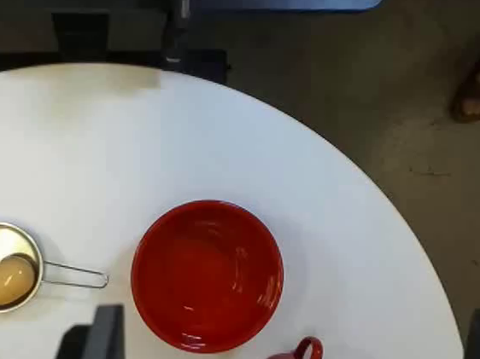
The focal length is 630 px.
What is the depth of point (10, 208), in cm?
69.2
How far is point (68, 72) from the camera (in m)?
0.689
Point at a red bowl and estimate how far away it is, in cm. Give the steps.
Location: (206, 261)
Edge pixels: (131, 276), (283, 276)
Size in the image = 283 - 131 = 152 px
Actual size ≈ 15.0 cm
Depth = focal length · actual size / size in the image = 630 · 15.0 / 152 = 62.2 cm
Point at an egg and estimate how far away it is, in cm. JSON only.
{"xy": [8, 280], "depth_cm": 68.5}
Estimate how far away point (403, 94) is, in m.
1.446
